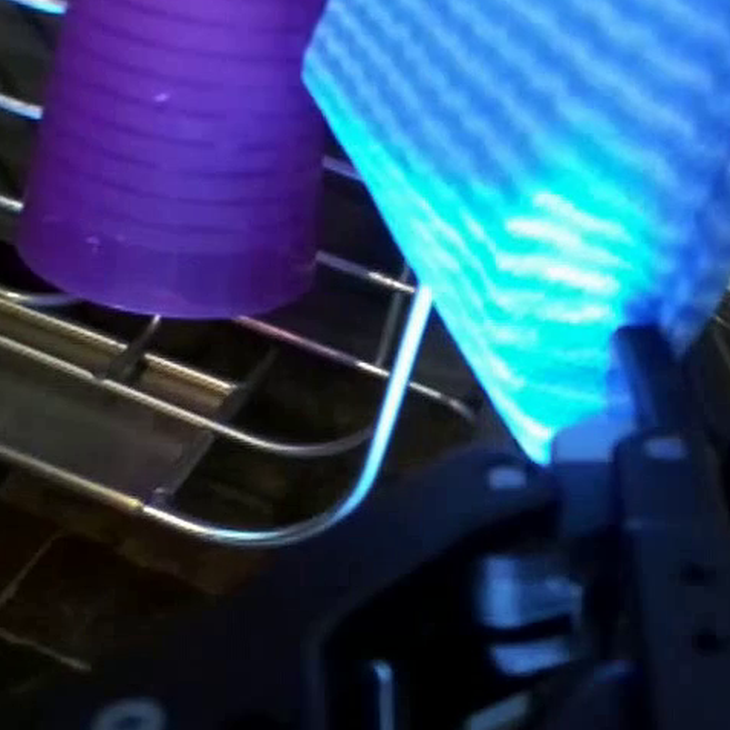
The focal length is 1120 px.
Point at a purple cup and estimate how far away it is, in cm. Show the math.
Location: (178, 155)
Opposite edges: (48, 86), (323, 138)
Size in pixels = sqrt((323 - 48)^2 + (138 - 86)^2) = 280 px
Actual size: about 6.5 cm
Depth = focal length * actual size / size in pixels = 1120 * 6.5 / 280 = 26.0 cm
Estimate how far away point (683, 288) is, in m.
0.147
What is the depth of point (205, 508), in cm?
30.3
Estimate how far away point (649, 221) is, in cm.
14.5
